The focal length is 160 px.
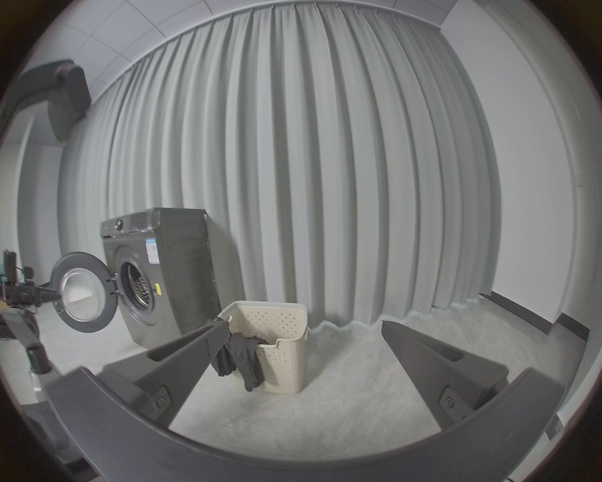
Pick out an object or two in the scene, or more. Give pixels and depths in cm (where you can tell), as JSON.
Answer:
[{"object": "dark skirting", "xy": [532, 314]}, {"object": "cream laundry basket", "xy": [285, 346], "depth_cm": 50.6}, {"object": "grey washing machine", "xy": [181, 270], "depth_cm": 69.4}]

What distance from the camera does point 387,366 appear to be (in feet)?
2.130

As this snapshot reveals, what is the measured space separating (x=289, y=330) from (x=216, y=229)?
2.431 ft

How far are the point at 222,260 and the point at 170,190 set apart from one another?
0.678 m

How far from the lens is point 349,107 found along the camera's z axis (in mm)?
817

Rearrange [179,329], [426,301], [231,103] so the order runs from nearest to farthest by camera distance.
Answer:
[179,329] < [231,103] < [426,301]

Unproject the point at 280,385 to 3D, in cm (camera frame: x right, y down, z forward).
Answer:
(-8.9, 62.0, 54.7)

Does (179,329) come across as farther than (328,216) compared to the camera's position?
No

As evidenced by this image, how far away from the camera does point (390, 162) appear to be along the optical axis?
33.30 inches

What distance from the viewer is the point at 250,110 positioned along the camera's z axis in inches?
33.86

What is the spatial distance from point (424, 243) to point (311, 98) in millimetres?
1172

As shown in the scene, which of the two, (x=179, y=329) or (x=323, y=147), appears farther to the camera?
(x=323, y=147)

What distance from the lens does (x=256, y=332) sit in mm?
788

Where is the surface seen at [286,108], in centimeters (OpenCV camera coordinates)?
(-9.5, -82.3, 83.8)

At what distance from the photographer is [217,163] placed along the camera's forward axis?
3.024 ft

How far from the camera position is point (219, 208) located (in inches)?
38.10

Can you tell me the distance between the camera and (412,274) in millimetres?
924

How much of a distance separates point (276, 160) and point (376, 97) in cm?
77.6
